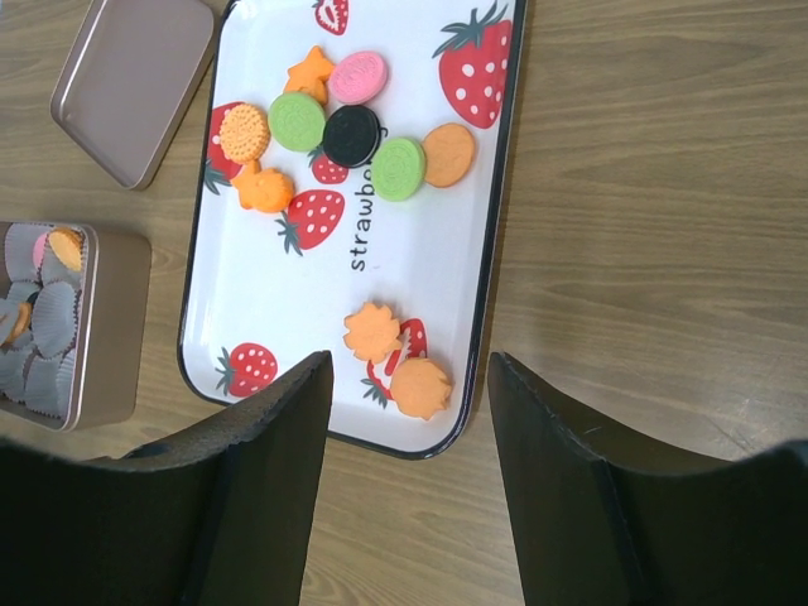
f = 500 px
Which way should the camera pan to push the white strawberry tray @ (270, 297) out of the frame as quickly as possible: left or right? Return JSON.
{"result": "right"}
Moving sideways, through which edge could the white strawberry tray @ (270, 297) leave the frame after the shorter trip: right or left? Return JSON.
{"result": "left"}
